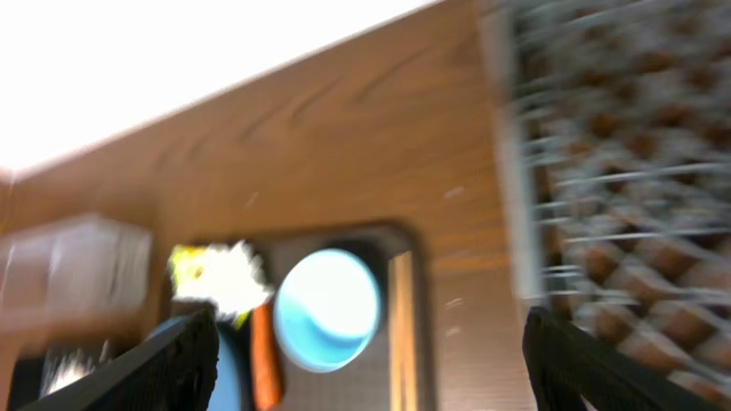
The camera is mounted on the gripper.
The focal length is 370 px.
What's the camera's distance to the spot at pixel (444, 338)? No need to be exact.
Around 386 mm

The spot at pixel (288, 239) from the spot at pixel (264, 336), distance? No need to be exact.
Around 124 mm

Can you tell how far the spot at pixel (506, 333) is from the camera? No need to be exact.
Around 362 mm

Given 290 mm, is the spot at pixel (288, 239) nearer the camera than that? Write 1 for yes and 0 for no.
0

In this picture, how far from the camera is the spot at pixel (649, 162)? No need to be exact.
Around 331 mm

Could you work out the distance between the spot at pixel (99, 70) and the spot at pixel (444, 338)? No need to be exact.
Around 621 mm

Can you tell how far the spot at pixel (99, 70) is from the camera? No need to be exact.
Around 560 mm

